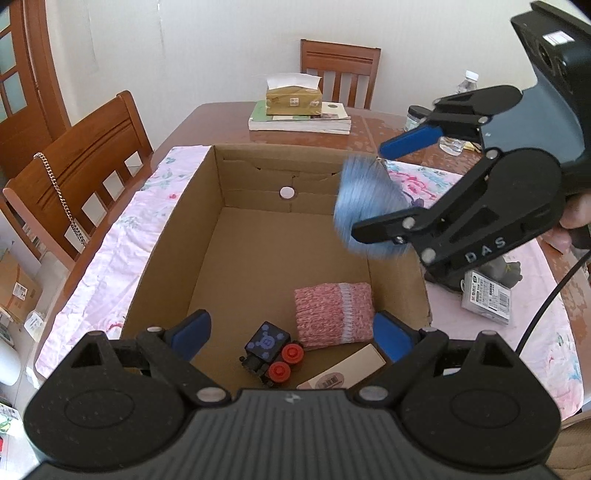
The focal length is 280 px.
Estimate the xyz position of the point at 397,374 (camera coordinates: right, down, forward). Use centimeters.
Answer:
(2.8, 3.4, 6.4)

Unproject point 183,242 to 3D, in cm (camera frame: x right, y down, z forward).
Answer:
(-10.9, -0.6, 26.4)

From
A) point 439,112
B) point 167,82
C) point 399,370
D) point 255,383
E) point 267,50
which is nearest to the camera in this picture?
point 399,370

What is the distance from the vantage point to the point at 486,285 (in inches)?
11.53

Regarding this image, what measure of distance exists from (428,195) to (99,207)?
689 mm

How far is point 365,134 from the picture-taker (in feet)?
1.955

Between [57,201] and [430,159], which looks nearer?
[57,201]

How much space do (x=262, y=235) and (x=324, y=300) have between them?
0.460 ft

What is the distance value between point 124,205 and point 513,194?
505 millimetres

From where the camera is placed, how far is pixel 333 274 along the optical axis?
12.87 inches

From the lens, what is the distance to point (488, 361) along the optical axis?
0.232ft

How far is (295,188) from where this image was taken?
1.224 feet

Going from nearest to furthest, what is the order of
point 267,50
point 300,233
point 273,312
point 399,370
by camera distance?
1. point 399,370
2. point 273,312
3. point 300,233
4. point 267,50

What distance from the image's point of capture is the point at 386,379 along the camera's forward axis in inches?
2.46

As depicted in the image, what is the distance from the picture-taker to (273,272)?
32.7 centimetres

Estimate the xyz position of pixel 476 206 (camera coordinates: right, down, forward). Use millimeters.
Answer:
(84, -19, 104)

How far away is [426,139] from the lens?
17.8 centimetres

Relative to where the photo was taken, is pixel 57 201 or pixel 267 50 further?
pixel 267 50

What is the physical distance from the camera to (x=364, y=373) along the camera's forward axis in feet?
0.695

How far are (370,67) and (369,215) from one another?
4.214 feet

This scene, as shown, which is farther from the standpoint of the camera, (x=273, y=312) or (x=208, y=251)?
(x=208, y=251)

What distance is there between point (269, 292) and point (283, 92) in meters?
0.481
